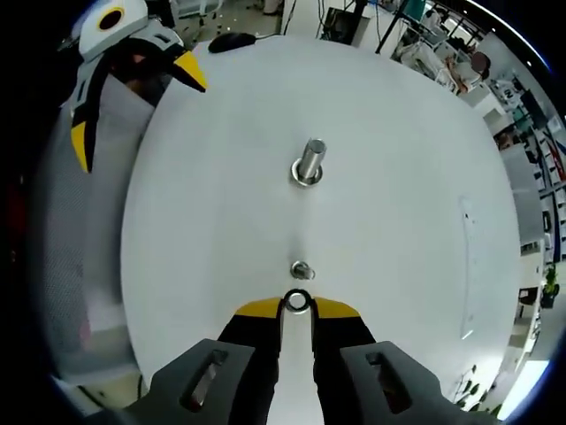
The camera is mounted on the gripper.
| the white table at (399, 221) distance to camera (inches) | 9 |
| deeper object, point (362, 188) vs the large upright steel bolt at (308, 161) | point (362, 188) |
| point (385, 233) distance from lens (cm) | 22 |
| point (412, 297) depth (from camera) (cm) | 20 |
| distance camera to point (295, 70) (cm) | 27 |
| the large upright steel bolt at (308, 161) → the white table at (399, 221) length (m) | 0.15 |
